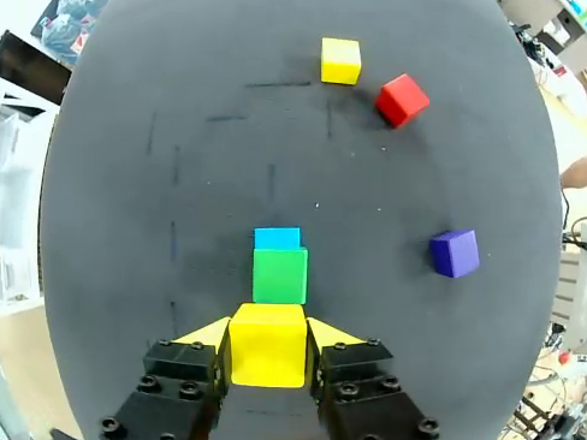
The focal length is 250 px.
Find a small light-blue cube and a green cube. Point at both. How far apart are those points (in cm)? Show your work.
Small light-blue cube: at (268, 238), depth ≈ 16.8 cm
Green cube: at (278, 268), depth ≈ 13.8 cm
Gap in the image plane ≈ 1.6 cm
Depth gap = 16.8 - 13.8 = 3.0 cm
Distance = √(gap in the image plane² + depth gap²) = √(1.6² + 3.0²) = 3.4 cm
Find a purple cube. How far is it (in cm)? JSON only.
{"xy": [455, 249], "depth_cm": 15.0}
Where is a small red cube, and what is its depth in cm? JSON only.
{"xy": [402, 100], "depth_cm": 15.6}
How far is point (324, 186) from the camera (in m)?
0.193
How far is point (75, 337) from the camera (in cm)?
22.0
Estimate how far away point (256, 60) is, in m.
0.203
